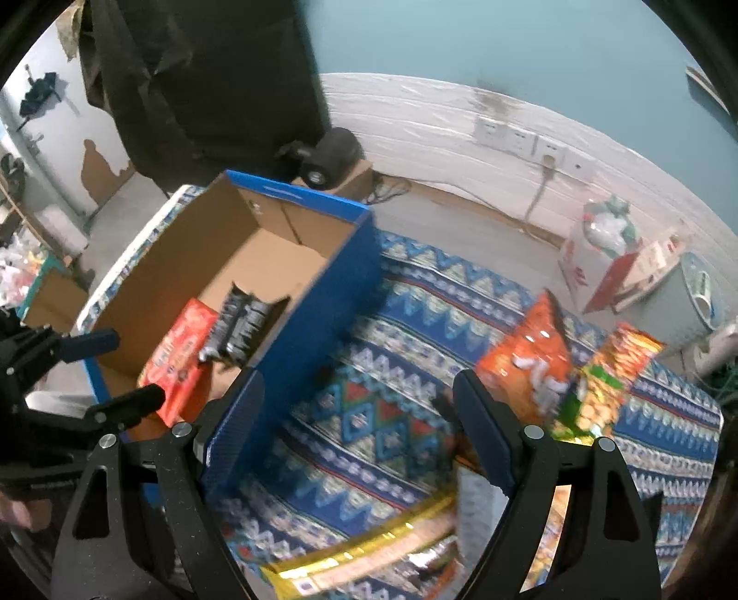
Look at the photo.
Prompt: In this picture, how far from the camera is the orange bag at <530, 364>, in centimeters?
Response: 19.7 centimeters

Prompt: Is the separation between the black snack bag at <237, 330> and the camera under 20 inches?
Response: yes

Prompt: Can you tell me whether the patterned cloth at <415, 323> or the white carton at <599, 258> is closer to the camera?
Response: the patterned cloth

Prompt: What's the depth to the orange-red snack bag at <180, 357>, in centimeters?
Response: 28.1 centimeters

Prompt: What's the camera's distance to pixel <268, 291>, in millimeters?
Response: 348 millimeters

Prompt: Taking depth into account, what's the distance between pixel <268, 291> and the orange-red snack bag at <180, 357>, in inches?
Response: 5.5 inches

